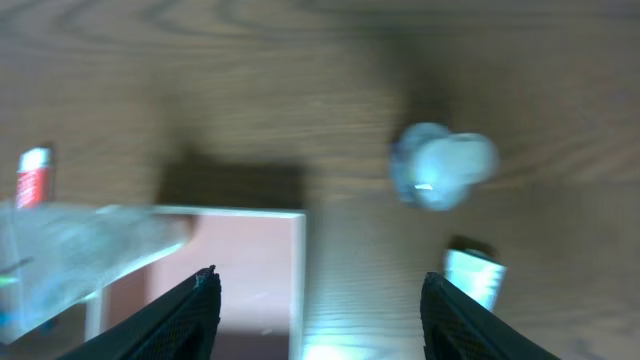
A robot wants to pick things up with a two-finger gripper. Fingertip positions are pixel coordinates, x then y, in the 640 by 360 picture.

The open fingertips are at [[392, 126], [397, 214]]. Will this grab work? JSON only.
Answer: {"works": false, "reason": "misses"}

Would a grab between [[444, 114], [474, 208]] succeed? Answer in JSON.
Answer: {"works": true}

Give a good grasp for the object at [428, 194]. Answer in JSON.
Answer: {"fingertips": [[438, 112], [458, 213]]}

